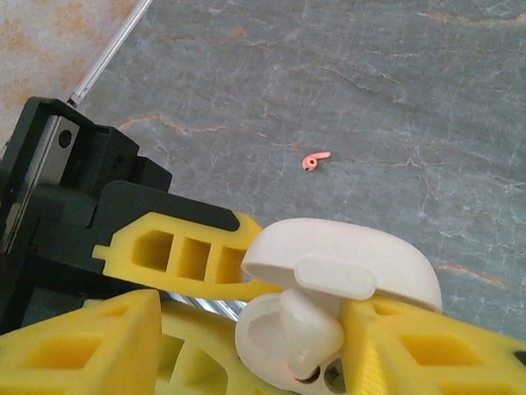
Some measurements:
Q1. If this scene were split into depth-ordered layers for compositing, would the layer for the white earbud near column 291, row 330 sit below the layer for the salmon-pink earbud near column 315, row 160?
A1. No

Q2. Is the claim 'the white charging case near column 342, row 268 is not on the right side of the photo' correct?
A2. No

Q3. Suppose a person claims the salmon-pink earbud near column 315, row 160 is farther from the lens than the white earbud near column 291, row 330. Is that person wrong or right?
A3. Right

